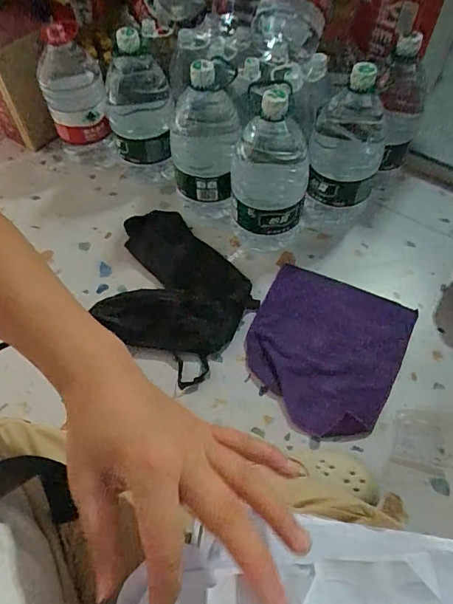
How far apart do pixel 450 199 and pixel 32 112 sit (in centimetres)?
104.9

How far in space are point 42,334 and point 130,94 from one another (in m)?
0.958

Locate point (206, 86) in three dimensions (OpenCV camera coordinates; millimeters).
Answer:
(-38, -424, 869)

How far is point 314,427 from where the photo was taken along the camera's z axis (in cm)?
81.7

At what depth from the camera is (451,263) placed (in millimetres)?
1008

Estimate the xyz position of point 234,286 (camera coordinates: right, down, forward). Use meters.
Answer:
(0.017, -0.035, 0.988)

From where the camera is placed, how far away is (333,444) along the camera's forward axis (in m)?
0.796

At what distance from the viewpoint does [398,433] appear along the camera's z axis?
2.651 ft

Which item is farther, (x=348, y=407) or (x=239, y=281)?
(x=239, y=281)

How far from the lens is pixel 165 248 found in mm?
1039

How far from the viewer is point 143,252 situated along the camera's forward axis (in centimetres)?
104.4

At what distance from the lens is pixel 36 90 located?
1.055 metres

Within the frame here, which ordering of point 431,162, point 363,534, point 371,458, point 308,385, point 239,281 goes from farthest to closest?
point 431,162 → point 239,281 → point 308,385 → point 371,458 → point 363,534

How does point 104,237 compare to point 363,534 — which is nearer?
point 363,534

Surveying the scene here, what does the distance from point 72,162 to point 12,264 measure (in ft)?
3.226

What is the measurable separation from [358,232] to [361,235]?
0.011 m

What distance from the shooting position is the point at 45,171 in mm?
1210

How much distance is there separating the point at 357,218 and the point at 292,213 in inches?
7.87

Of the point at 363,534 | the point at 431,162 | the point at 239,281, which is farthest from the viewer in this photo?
the point at 431,162

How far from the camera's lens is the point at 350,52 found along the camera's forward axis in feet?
3.422

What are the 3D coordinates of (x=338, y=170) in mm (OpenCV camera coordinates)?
(262, -308, 1035)

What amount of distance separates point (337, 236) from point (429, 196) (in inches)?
10.09

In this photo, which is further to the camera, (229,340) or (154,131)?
(154,131)
